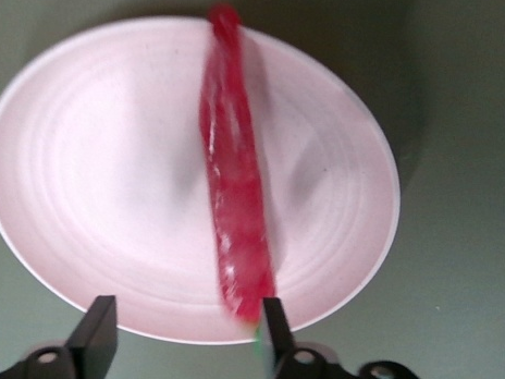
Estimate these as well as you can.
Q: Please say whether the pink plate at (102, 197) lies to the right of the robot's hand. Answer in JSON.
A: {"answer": false}
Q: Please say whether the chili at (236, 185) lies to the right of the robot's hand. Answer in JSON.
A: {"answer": true}
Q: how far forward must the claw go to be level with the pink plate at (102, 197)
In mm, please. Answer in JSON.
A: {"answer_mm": 66}
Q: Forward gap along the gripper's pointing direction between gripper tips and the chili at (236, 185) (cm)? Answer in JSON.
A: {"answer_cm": 3.2}
